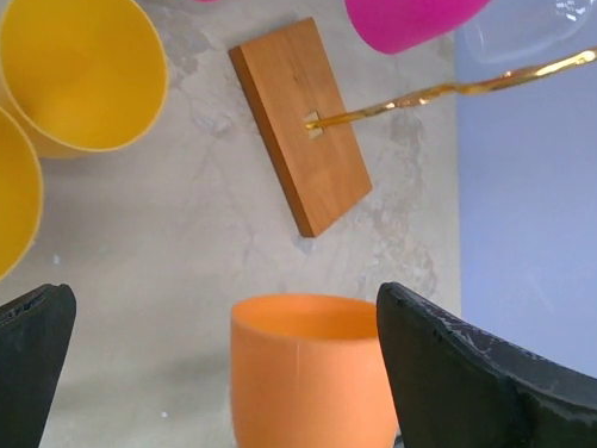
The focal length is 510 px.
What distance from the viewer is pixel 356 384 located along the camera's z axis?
0.684 feet

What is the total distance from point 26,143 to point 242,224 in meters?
0.308

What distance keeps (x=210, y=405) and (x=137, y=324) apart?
0.364ft

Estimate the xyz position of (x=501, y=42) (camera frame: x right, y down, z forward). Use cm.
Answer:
(29.9, -27.1, 78.0)

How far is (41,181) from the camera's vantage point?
208 mm

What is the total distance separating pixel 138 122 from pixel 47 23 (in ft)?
0.225

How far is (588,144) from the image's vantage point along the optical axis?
2.394ft

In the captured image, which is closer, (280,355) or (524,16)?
(280,355)

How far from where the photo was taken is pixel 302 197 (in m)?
0.537

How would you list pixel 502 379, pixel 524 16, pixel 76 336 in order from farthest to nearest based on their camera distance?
pixel 524 16, pixel 76 336, pixel 502 379

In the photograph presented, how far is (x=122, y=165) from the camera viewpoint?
1.347ft

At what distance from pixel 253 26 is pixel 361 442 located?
43.1 centimetres

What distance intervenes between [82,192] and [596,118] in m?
0.672

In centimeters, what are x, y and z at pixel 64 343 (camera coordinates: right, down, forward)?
(-6.5, 3.3, 13.7)

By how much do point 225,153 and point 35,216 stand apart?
0.294 meters

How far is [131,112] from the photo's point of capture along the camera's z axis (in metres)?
0.263

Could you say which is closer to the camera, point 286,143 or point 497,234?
point 286,143

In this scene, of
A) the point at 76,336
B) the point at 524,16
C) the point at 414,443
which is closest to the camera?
the point at 414,443

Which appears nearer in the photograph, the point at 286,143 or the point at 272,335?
the point at 272,335

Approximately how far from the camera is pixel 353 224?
2.066 ft

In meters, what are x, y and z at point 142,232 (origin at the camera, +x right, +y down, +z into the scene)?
(-0.133, 0.007, 0.423)

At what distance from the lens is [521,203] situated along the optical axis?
0.787 m

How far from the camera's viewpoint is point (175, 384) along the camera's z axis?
0.443 meters
